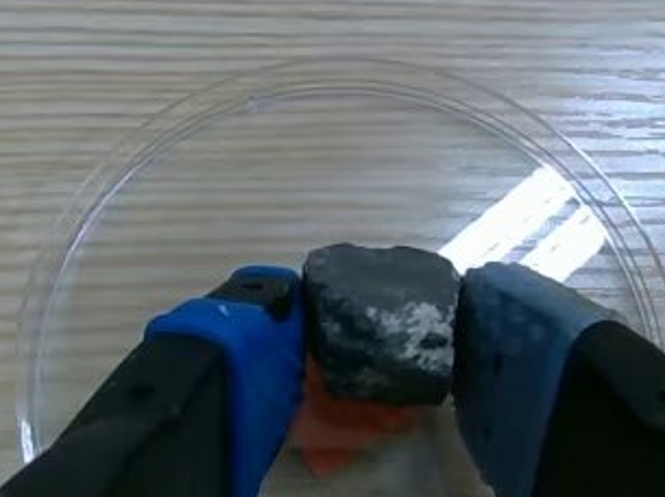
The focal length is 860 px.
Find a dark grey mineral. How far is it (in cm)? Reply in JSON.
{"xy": [378, 304], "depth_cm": 12.6}
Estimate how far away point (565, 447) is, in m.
0.110
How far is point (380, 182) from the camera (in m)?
0.130
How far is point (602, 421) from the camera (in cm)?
10.1
